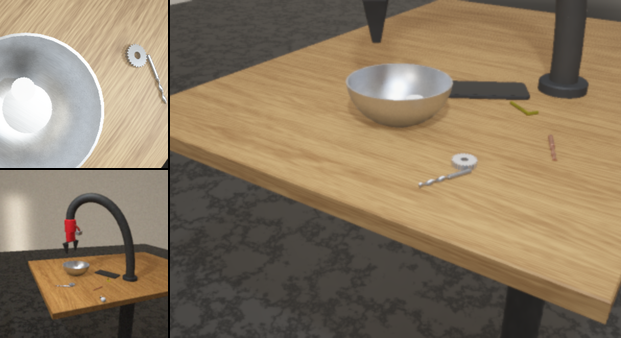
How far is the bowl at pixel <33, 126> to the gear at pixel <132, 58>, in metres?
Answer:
Approx. 0.174 m
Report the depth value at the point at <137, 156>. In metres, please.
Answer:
Approx. 0.285 m
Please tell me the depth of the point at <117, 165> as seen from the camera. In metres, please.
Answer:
Approx. 0.275 m
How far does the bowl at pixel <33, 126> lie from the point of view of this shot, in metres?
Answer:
Approx. 0.240 m
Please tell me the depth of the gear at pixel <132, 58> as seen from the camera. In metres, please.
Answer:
Approx. 0.277 m
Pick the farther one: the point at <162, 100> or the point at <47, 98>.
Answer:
The point at <162, 100>
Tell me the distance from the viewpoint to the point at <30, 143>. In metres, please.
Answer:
Approx. 0.234 m
